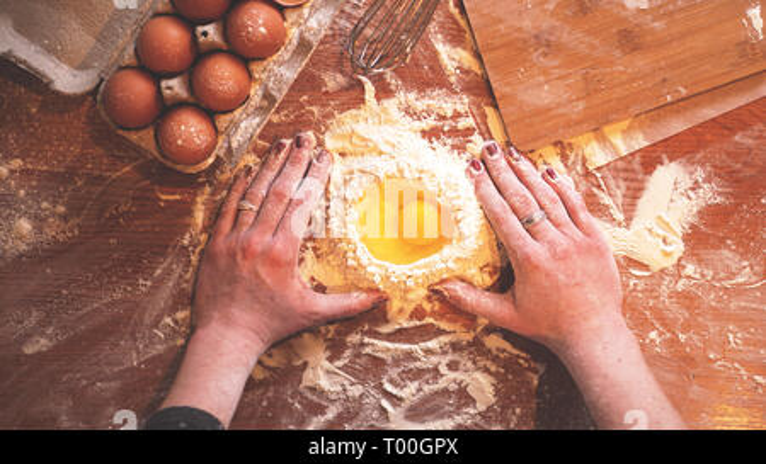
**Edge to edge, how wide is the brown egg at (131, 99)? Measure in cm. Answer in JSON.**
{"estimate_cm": 4.5}

